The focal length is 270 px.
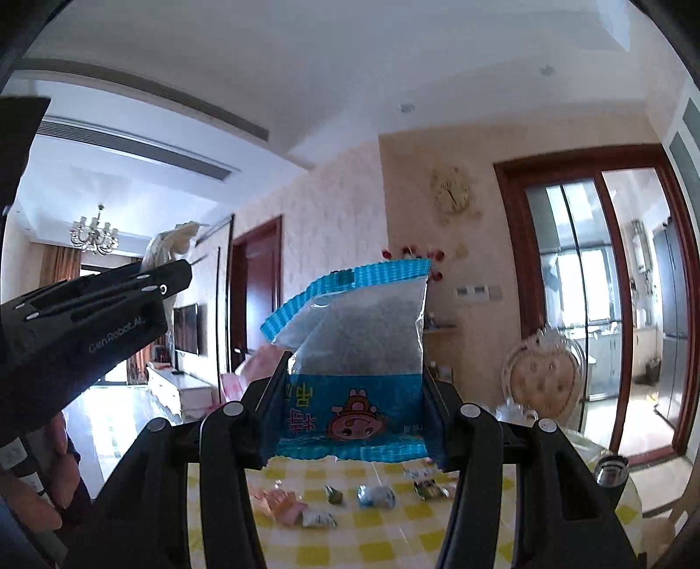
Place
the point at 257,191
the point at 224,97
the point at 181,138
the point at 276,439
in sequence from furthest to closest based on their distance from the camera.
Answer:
the point at 257,191 > the point at 181,138 > the point at 224,97 > the point at 276,439

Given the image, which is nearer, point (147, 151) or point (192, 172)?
point (147, 151)

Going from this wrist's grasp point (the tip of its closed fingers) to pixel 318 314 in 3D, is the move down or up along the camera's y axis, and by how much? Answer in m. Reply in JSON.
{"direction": "up", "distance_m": 0.028}

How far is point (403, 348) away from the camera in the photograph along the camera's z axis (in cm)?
8.9

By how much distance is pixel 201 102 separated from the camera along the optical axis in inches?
50.52

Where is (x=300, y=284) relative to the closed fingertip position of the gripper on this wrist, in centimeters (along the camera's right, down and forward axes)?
(-38.4, -8.2, 192.9)

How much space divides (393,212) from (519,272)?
914 mm

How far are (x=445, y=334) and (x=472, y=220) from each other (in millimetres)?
783

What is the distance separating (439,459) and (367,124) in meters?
2.012

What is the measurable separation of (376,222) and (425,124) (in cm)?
84.9

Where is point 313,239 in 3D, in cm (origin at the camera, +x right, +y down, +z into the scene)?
(-28.7, -39.3, 202.7)

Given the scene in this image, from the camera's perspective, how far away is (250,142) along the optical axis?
1674 mm

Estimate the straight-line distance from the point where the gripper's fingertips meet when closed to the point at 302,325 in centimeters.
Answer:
4.8

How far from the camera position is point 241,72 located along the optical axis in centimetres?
111.8

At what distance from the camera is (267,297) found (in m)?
2.476

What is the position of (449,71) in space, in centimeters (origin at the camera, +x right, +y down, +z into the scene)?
(58.1, -128.1, 110.8)

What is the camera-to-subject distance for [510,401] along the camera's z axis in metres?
0.676

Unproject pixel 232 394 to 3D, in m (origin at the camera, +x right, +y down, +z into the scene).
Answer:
(-0.673, 0.587, 1.349)

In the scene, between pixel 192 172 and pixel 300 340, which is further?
pixel 192 172

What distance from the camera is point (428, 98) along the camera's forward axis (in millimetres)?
1369

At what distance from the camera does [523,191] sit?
1.516 m

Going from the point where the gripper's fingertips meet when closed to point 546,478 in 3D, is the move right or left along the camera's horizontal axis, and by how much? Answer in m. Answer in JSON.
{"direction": "right", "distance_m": 0.047}

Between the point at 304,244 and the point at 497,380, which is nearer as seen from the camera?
the point at 497,380

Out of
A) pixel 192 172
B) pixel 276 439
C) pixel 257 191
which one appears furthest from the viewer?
pixel 257 191

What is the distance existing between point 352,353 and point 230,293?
117.89 inches

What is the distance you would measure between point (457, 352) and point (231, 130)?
2.164 metres

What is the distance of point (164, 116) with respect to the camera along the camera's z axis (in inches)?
45.60
